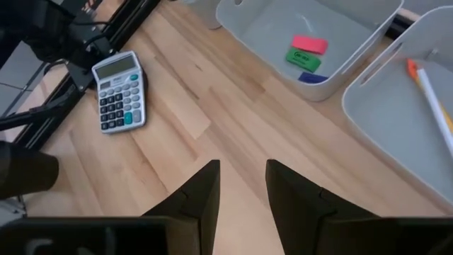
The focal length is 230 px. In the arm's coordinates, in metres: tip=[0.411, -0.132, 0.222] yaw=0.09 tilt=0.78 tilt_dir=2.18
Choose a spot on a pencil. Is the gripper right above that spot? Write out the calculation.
Pencil: pixel (432, 95)
Where the gripper would land: (307, 189)
Offset right in the image ≈ 0.145 m
Offset up in the image ≈ 0.098 m
Image right, in the arm's axes = (cos(yaw), sin(yaw)) = (cos(0.09), sin(0.09)) = (0.996, 0.090)
Image up, in the arm's axes = (-sin(yaw), cos(yaw)) = (-0.090, 0.996)
Move = offset right * image right + offset up * image up = 0.145 * (0.996, 0.090) + 0.098 * (-0.090, 0.996) = (0.136, 0.111) m
New position = tip + move = (0.411, -0.132) + (0.136, 0.111) = (0.547, -0.021) m
Distance to move = sqrt(0.136^2 + 0.111^2) = 0.176 m
Lined up (within 0.02 m)? 0.176 >= 0.02, so no
